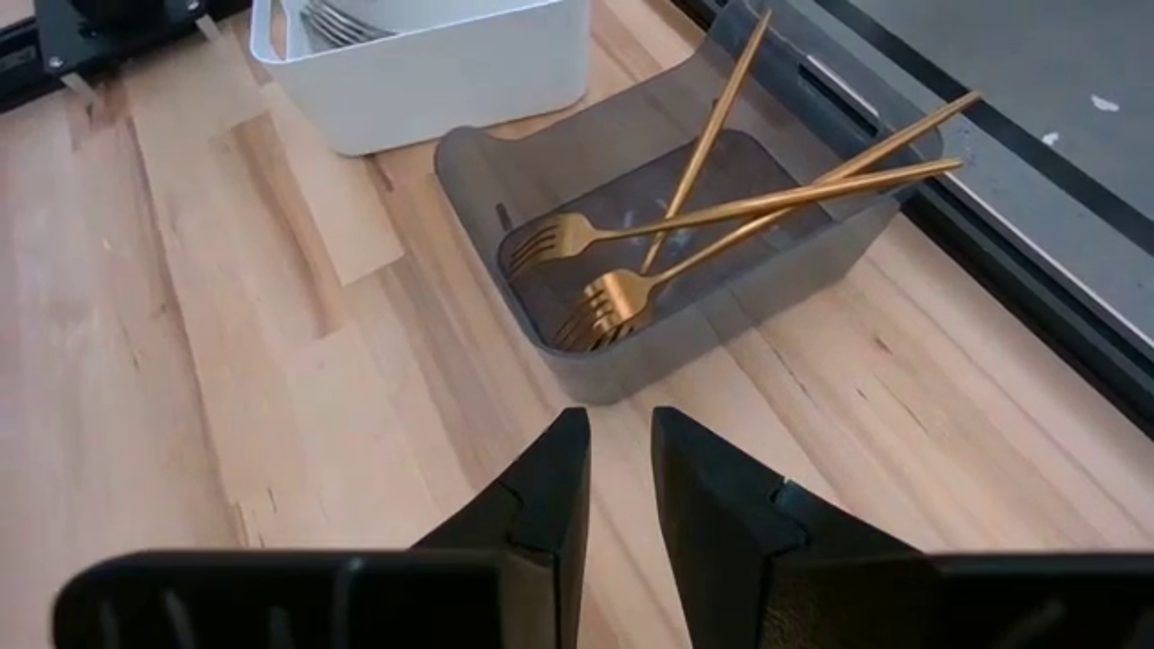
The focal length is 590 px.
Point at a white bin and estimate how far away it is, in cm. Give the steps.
Position in the image: (482, 62)
Edge pixels: (273, 77), (586, 77)
Size in the image = 586 - 273 = 313 px
Real size ≈ 18.3 cm
Distance = focal length · real size / size in the image = 590 · 18.3 / 313 = 34.5 cm
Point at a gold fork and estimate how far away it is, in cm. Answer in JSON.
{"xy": [603, 321], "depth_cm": 28.1}
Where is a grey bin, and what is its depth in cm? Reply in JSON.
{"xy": [599, 164], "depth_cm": 33.7}
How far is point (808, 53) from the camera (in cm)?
28.9
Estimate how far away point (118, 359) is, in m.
0.34
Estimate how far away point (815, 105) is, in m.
0.30
